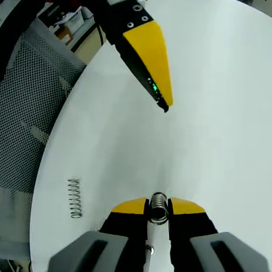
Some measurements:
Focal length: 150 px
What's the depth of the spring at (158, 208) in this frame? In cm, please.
Roughly 10.2 centimetres.
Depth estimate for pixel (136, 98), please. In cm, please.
Its depth is about 19.6 centimetres.
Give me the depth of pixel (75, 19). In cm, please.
It's roughly 110.3 centimetres from the lens.
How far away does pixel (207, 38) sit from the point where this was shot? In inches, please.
Depth: 8.1 inches.
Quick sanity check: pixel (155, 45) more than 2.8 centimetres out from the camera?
yes
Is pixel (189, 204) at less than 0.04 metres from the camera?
no
